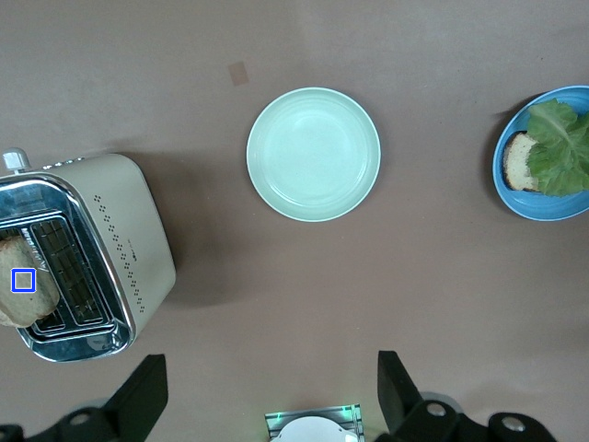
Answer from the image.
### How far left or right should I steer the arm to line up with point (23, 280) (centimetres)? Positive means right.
-31.8

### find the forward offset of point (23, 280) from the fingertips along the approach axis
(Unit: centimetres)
25.6

